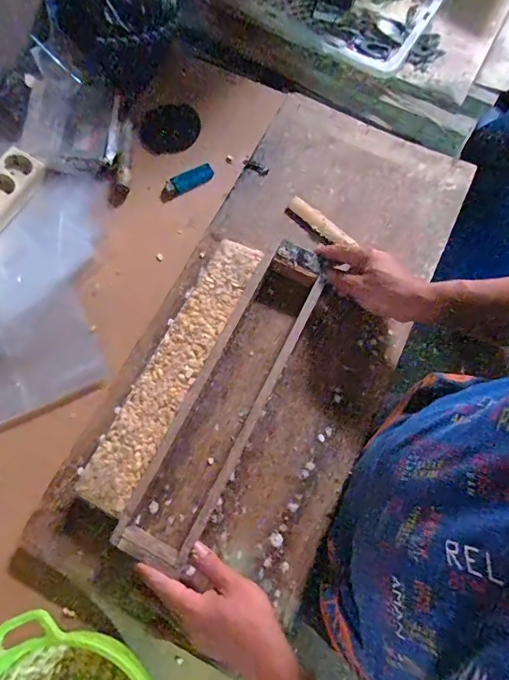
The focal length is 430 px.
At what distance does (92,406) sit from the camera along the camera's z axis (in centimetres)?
55.4

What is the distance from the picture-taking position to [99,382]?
1.868 feet

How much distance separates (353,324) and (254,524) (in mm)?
288

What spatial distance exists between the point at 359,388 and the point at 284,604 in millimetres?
270

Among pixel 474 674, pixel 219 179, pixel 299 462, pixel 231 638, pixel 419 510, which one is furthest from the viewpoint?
pixel 219 179

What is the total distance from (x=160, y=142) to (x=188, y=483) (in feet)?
1.732

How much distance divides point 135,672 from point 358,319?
0.469 meters

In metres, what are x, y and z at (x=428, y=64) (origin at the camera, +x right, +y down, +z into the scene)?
(0.300, -0.478, 0.757)

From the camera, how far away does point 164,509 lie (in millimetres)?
507

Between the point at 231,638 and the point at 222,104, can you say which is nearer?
the point at 231,638

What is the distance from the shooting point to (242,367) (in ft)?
1.871

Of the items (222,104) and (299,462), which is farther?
(222,104)

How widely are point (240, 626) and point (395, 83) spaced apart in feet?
2.714

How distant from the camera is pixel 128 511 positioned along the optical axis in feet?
1.546

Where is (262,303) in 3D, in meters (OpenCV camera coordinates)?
(0.010, -0.051, 0.593)

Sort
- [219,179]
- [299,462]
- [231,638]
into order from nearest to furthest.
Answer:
[231,638] → [299,462] → [219,179]

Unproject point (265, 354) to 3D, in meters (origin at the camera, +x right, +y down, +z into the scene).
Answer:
(0.014, 0.019, 0.577)

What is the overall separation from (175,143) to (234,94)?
0.437 feet

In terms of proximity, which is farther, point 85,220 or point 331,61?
point 331,61

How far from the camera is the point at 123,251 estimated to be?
63.2 centimetres

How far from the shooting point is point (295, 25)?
76.4 centimetres

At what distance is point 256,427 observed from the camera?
21.47 inches

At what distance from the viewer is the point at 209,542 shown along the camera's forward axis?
1.624 ft
